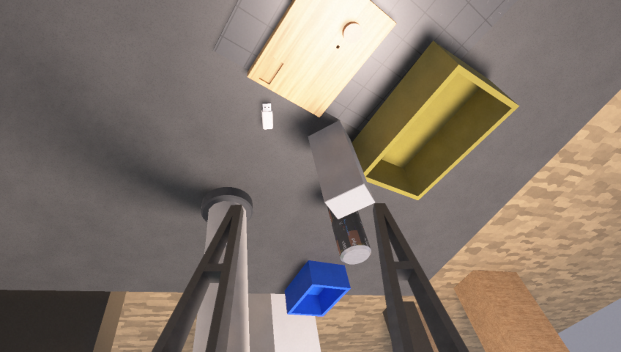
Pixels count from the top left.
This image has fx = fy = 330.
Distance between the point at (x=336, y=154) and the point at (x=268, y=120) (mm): 112 mm
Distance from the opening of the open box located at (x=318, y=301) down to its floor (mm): 54 mm
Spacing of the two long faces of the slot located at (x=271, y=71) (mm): 16 mm
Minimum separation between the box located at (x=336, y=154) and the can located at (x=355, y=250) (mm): 95 mm
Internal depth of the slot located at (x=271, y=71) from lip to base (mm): 4 mm
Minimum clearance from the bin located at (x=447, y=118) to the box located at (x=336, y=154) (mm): 6 mm
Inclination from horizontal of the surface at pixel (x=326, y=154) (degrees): 90 degrees
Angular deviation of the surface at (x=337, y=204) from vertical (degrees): 90 degrees
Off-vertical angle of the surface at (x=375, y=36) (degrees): 90 degrees
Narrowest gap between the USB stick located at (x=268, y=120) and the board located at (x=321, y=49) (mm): 21 mm
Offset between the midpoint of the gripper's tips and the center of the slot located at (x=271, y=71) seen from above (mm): 93 mm
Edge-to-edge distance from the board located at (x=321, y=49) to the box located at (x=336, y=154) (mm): 30 mm
